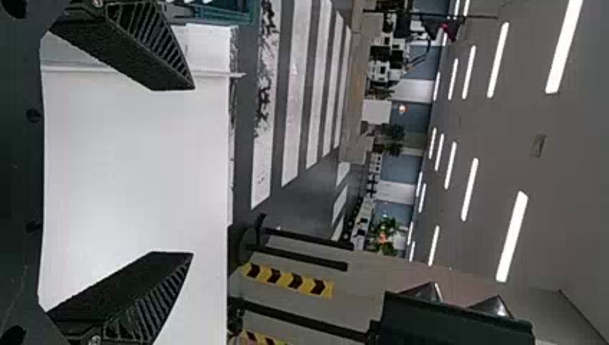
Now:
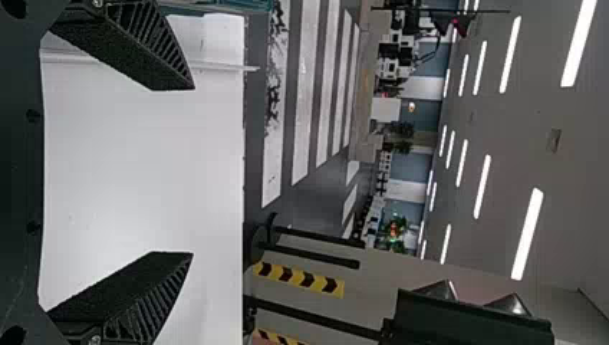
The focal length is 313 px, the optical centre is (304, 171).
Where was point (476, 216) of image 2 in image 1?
[463, 218]
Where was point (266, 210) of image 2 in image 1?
[255, 212]
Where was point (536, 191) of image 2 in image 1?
[521, 195]
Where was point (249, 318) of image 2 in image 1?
[236, 319]
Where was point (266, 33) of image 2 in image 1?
[256, 35]
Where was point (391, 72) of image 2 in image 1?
[382, 75]
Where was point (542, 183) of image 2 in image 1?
[527, 187]
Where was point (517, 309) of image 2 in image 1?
[501, 311]
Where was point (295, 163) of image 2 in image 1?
[285, 164]
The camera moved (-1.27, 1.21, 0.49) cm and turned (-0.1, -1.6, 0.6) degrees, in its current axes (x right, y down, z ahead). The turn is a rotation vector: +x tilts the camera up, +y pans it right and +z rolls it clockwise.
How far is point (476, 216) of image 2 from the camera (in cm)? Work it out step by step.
Same point in image 1: (463, 218)
Lens distortion: small
Corrected for the turn = (463, 218) rotated by (0.1, 1.6, -0.6) degrees = (475, 216)
Parallax in x = 475 − 476 = -1 px, too small to triangulate
Depth by eye ≈ 602.0 cm
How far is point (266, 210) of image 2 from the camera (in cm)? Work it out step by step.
Same point in image 1: (255, 212)
Lens distortion: small
Corrected for the turn = (255, 212) rotated by (0.1, 1.6, -0.6) degrees = (264, 212)
Parallax in x = 264 − 266 = -2 px, too small to triangulate
Depth by eye ≈ 282.3 cm
